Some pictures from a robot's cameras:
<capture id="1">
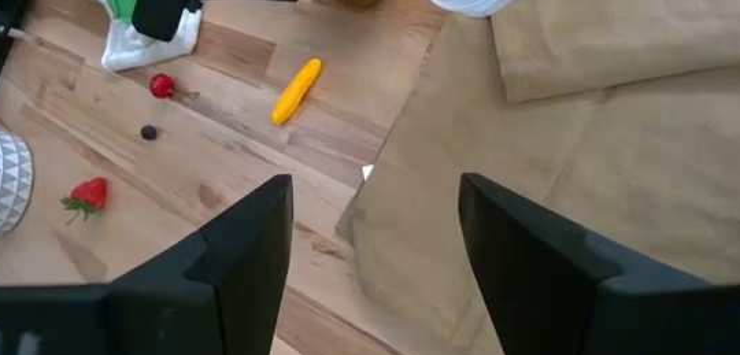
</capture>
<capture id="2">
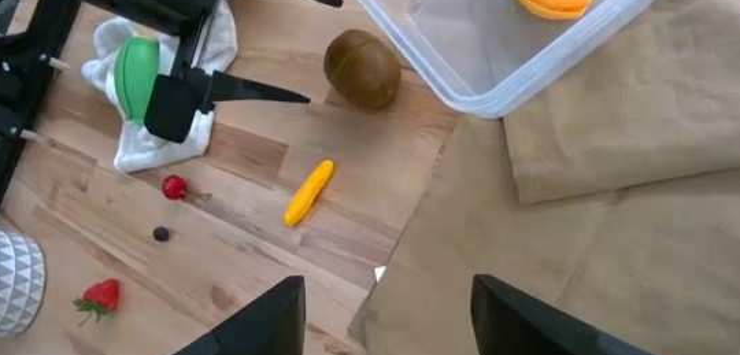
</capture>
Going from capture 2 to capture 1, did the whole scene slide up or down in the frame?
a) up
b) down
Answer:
a
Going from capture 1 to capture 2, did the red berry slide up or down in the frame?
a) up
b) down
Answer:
b
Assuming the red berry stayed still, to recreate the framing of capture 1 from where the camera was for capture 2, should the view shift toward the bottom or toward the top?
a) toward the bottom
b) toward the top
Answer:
a
